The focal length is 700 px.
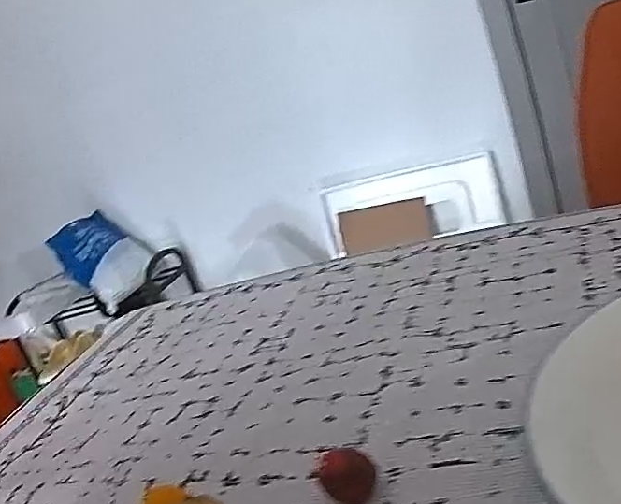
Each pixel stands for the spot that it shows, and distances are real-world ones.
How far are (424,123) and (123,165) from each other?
0.902 m

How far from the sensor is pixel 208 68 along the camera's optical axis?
1.872 m

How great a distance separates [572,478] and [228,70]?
5.829 ft

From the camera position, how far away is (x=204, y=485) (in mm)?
324

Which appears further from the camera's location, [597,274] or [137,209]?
[137,209]

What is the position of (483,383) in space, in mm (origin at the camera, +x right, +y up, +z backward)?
(83, -63, -325)

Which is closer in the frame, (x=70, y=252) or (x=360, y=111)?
(x=360, y=111)

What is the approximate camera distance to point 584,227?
19.09 inches

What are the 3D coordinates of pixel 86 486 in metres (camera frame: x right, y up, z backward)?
(-0.127, -0.126, -0.359)

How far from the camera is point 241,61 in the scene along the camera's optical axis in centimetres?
183.9

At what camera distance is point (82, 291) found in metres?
2.094

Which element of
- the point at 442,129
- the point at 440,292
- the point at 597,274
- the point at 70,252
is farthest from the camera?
the point at 70,252

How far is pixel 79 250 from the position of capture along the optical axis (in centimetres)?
197.5

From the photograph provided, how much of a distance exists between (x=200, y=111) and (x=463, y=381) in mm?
1702

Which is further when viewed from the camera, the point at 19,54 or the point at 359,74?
the point at 19,54

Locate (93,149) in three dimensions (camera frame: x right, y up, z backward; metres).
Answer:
(-0.664, 0.329, -2.068)

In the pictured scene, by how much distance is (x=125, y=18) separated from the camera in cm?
188.0

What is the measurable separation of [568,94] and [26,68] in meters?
1.579

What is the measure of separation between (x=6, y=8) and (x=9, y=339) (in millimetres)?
1123

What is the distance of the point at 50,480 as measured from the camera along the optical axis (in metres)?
0.380

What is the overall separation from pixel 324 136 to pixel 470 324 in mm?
1496

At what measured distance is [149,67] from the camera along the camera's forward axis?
191.7cm

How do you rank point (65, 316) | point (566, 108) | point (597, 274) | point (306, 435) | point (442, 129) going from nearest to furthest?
point (306, 435) → point (597, 274) → point (566, 108) → point (442, 129) → point (65, 316)
